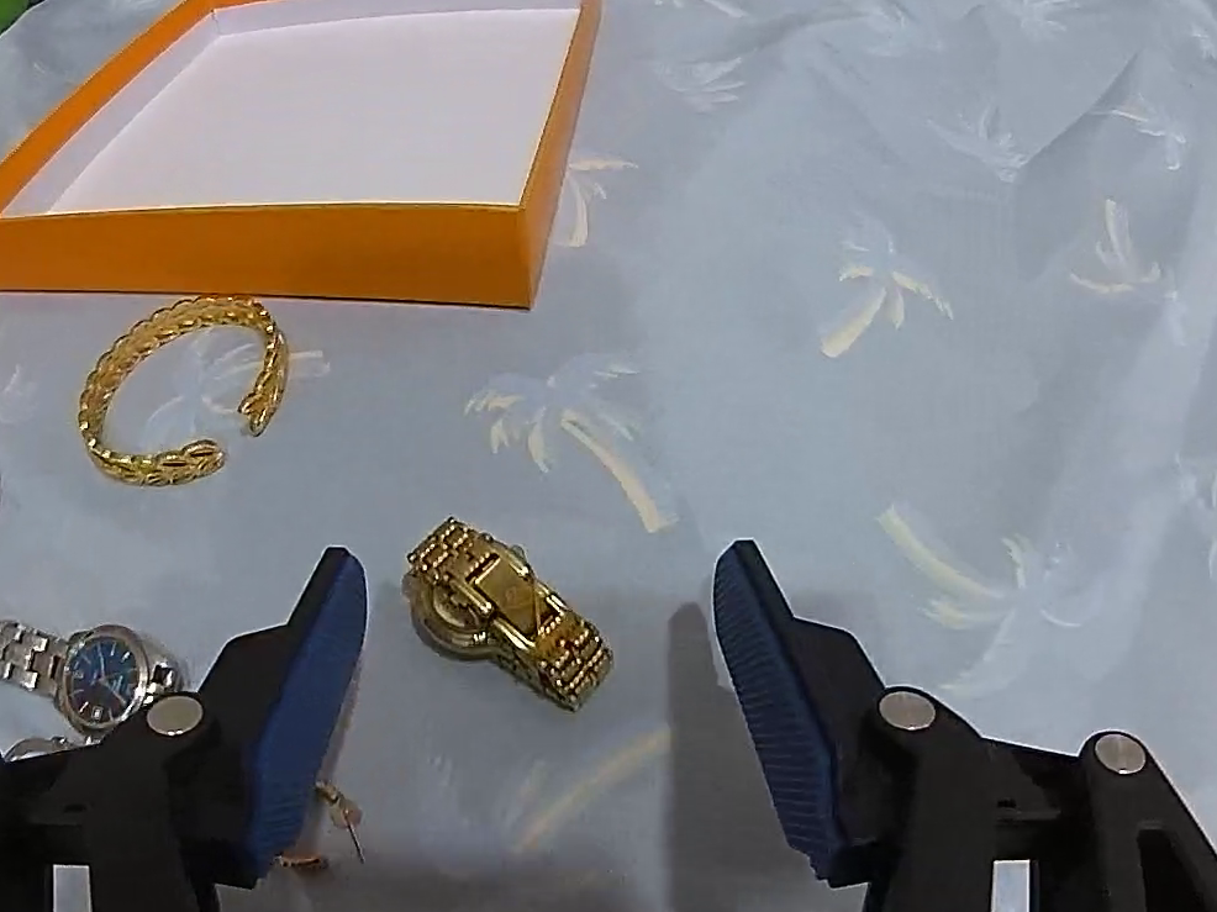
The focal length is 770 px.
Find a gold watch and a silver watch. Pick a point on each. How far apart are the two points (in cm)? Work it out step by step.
Gold watch: at (515, 627), depth ≈ 12.7 cm
Silver watch: at (46, 652), depth ≈ 13.0 cm
Gap in the image plane ≈ 10.2 cm
Depth gap = 13.0 − 12.7 = 0.3 cm
Distance = √(gap in the image plane² + depth gap²) = √(10.2² + 0.3²) = 10.2 cm
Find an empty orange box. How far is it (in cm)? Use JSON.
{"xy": [256, 257], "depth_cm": 20.0}
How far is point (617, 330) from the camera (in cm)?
18.9
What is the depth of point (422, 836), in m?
0.11
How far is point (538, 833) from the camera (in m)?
0.11
